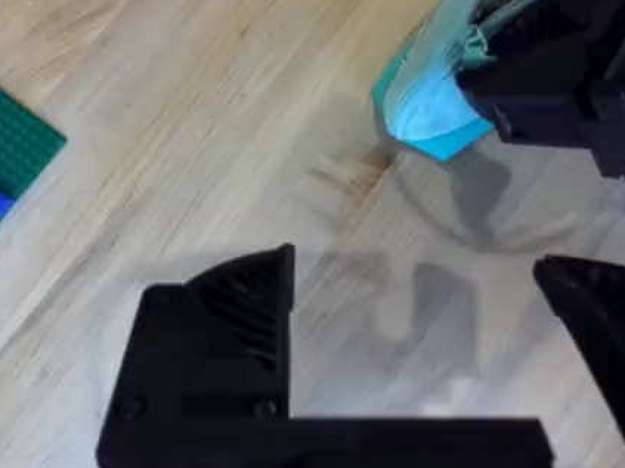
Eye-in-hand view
### the camera and the bag near (433,102) less than 78 cm apart? Answer yes or no.
yes

### From the camera's point of view, is the surface at (89,254) more than 61 cm away? Answer yes or no.
no

### What distance separates the surface at (36,298) from the camera, in centimetres?
The estimated depth of the surface at (36,298) from the camera is 37 cm.

### Using depth, how far is the bag near (433,102) from the surface at (89,254), in centimetres?
The distance of the bag near (433,102) from the surface at (89,254) is about 25 cm.

